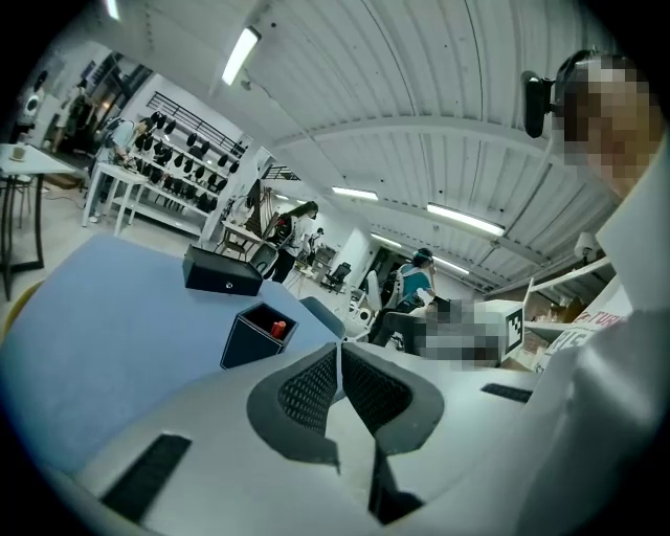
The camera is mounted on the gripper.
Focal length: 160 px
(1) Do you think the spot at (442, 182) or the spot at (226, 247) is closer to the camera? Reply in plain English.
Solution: Looks like the spot at (442, 182).
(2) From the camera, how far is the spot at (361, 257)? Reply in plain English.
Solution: The camera is 4.41 metres from the spot at (361, 257).
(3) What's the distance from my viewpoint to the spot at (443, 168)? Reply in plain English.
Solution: Its depth is about 1.70 metres.
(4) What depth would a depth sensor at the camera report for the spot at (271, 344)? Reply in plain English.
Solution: 0.21 metres.
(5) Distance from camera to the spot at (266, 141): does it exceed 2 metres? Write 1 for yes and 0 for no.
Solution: 1
